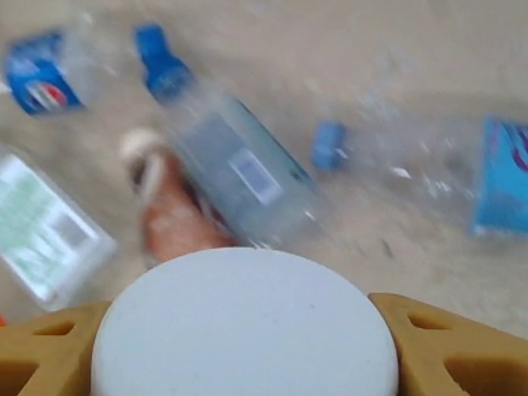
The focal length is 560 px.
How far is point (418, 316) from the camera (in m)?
0.08
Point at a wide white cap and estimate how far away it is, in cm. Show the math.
Pixel: (239, 355)
Edges: (92, 356), (395, 356)
Size in the image = 395 - 92 = 303 px
True size ≈ 3.9 cm
Depth = focal length · true size / size in the image = 560 · 3.9 / 303 = 7.2 cm
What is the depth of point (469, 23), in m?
0.40
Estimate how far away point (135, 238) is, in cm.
39.1
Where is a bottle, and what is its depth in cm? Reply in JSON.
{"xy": [490, 174], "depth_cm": 30.4}
